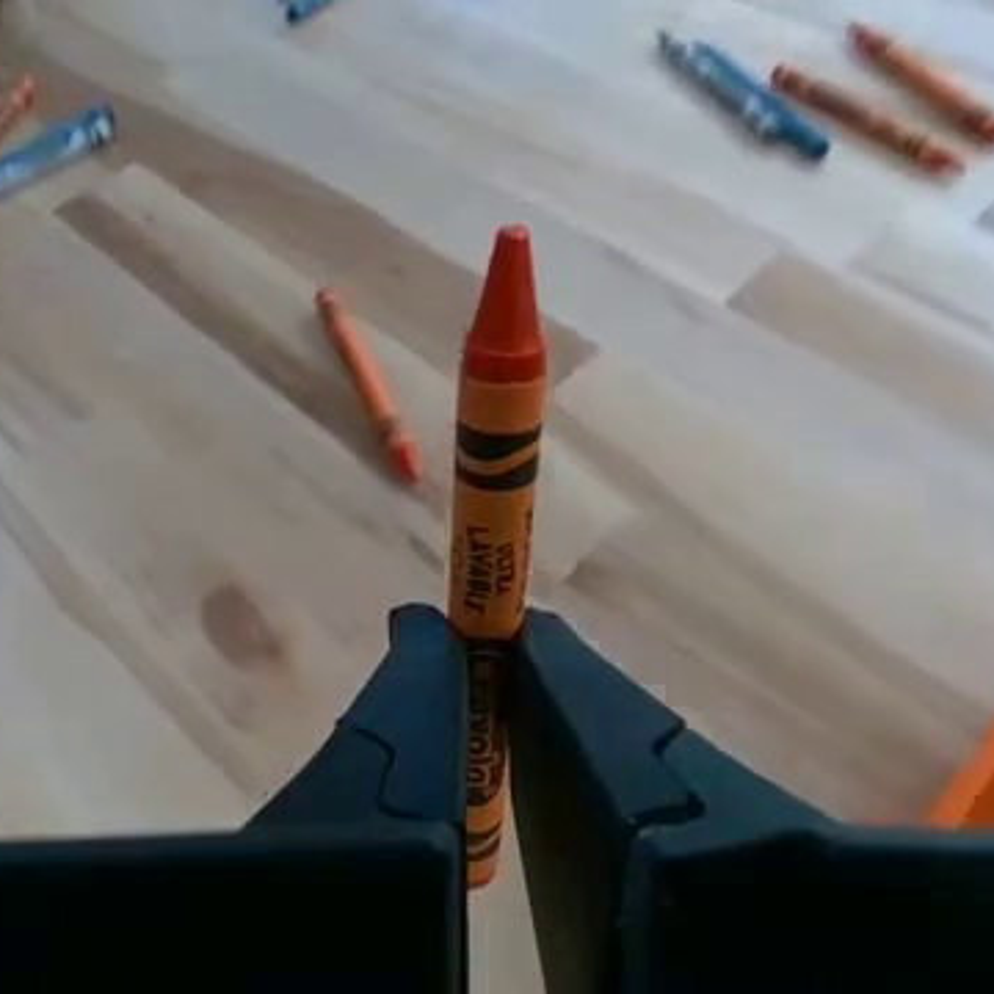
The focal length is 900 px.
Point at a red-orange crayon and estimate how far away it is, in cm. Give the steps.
Position in the image: (791, 81)
Endpoints: (773, 70), (960, 171)
Span in the image = √((960 − 773)² + (171 − 70)²) = 213 px
Actual span ≈ 9.0 cm
Distance from the camera = focal length × actual span ÷ span in the image = 900 × 9.0 ÷ 213 = 38.0 cm
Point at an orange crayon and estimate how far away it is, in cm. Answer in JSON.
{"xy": [365, 374], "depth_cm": 30.4}
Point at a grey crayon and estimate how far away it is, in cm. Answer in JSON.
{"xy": [84, 133], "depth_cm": 40.7}
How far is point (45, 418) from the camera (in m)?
0.316
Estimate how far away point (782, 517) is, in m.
0.263
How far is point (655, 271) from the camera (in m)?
0.328
